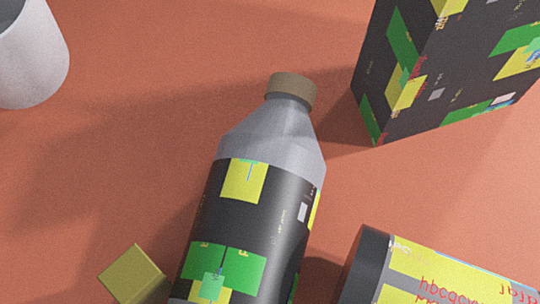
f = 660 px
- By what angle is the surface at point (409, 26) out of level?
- Approximately 90°
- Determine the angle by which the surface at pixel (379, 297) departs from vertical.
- Approximately 80°
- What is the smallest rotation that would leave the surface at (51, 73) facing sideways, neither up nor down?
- Approximately 3°
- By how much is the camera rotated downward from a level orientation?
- Approximately 71°
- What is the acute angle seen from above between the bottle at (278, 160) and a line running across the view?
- Approximately 75°
